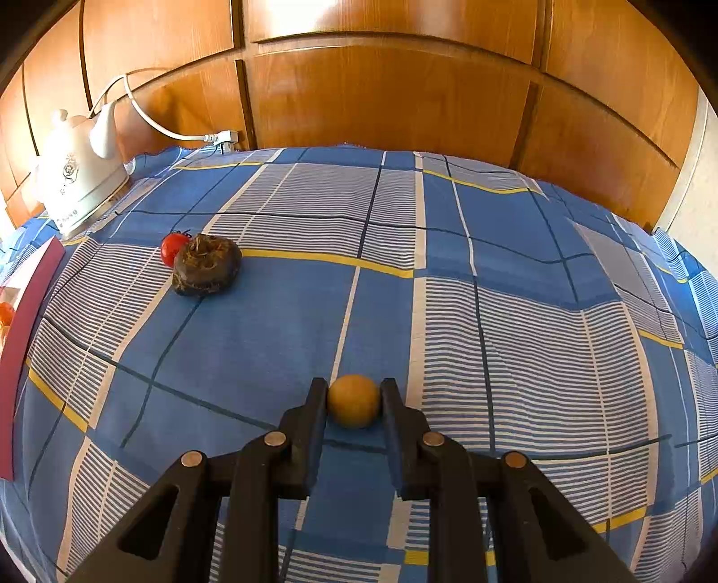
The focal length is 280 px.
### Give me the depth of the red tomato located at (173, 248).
16 centimeters

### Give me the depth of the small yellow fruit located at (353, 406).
11 centimeters

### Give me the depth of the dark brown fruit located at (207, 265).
15 centimeters

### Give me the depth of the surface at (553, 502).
4 centimeters

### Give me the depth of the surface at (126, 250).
19 centimeters

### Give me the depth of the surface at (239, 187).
25 centimeters

